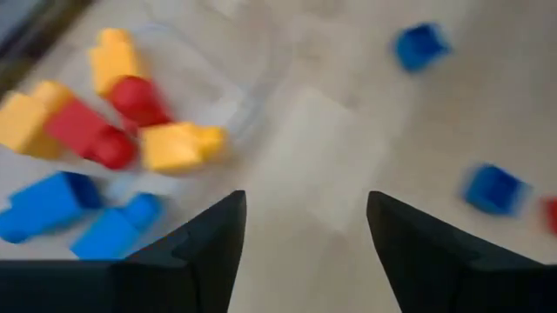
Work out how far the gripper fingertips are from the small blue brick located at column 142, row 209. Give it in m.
about 0.141m
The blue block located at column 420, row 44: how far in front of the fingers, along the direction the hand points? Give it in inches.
about 6.6in
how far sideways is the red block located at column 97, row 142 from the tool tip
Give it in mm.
left by 140mm
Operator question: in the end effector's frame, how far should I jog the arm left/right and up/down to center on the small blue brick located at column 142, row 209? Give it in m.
left by 0.108m / down by 0.046m
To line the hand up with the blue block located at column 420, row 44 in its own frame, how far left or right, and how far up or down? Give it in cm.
right by 11.2cm / up by 6.6cm
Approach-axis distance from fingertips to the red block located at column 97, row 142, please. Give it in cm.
about 9.3cm
